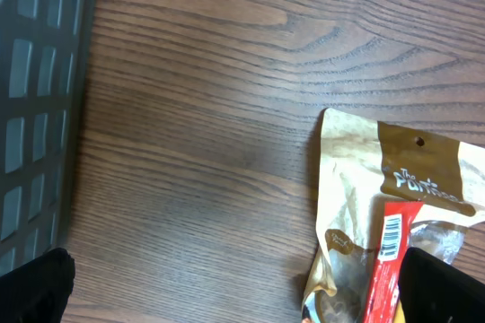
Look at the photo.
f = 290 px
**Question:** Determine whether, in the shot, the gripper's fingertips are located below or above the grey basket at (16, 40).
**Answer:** Below

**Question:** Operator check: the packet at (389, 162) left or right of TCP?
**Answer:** Right

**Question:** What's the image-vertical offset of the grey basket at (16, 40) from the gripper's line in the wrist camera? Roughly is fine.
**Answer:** Up: 64 mm

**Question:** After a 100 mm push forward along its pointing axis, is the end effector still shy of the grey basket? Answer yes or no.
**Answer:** No

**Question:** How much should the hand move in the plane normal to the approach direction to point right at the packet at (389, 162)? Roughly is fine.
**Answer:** Right: 116 mm, down: 21 mm

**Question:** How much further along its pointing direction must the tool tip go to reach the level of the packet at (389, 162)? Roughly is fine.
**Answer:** 119 mm

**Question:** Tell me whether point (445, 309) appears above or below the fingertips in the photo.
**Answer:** Below

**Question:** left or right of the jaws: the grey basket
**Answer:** Left

